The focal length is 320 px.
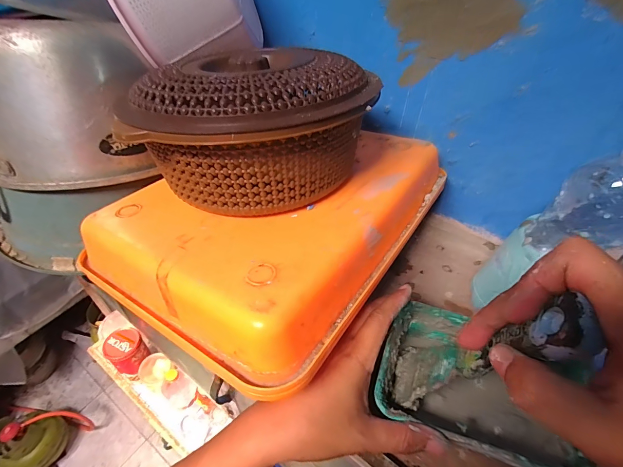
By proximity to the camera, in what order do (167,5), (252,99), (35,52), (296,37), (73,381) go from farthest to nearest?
(73,381) > (296,37) > (167,5) > (35,52) > (252,99)

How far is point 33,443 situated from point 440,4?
2.142m

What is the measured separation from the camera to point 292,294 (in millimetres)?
209

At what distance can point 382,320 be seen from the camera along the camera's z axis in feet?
0.887

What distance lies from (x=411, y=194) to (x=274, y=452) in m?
0.262

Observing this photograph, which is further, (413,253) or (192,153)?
(413,253)

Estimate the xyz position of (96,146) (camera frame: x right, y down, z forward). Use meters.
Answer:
(-0.222, -0.090, 0.335)

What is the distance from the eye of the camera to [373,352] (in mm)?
258

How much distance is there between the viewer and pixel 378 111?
434 mm

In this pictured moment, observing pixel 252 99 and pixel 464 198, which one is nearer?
pixel 252 99

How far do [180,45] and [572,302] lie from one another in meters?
0.397

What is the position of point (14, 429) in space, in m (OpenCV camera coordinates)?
(-1.312, 0.867, 1.431)

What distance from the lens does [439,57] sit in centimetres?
35.8

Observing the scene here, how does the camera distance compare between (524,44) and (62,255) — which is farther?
(62,255)

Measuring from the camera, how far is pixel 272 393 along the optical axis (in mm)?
205

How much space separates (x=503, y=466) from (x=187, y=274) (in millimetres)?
305

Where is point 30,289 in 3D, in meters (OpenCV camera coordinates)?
(-1.230, 0.247, 1.418)

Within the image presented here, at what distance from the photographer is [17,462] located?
142.3cm

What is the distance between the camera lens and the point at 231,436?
0.798 ft

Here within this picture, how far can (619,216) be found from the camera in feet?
0.765

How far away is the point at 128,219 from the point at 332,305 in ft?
0.662

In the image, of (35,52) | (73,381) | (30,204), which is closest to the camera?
(35,52)

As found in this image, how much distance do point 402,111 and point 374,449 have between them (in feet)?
1.213
